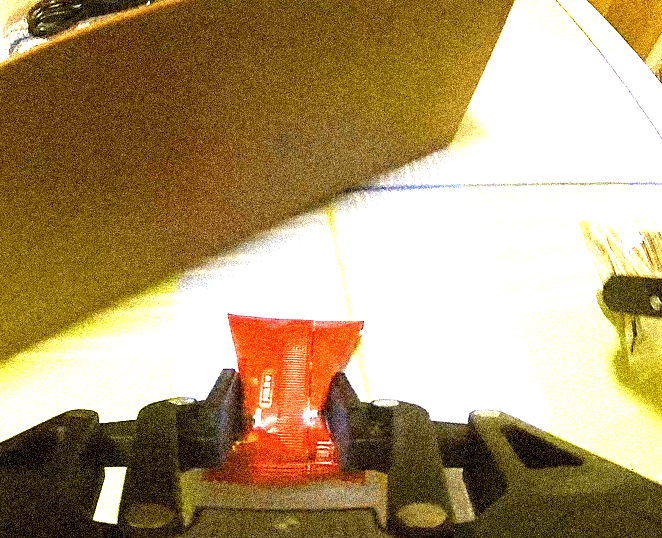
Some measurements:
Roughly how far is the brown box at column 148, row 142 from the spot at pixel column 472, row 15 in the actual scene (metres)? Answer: Roughly 0.132m in a straight line.
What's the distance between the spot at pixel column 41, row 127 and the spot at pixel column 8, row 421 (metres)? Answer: Roughly 0.121m in a straight line.
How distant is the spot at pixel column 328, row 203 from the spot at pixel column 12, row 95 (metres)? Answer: Around 0.154m.
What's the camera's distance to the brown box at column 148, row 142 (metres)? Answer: Looks like 0.120m.
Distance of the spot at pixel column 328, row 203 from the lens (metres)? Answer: About 0.218m from the camera.
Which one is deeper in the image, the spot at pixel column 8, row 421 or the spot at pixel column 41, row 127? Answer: The spot at pixel column 8, row 421 is further.
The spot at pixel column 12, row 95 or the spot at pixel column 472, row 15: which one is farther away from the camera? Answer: The spot at pixel column 472, row 15 is the farther one.
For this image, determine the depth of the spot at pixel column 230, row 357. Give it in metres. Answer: It's 0.174m away.
